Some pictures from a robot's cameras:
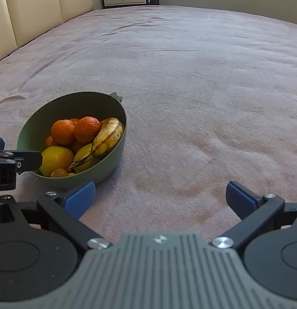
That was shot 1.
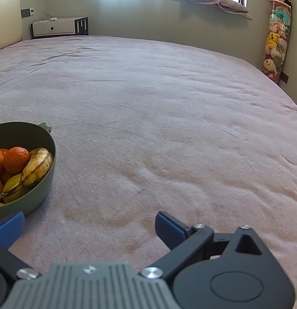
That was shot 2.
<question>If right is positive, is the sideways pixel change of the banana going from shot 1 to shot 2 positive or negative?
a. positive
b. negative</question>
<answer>b.</answer>
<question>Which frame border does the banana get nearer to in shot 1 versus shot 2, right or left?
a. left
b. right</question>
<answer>b.</answer>
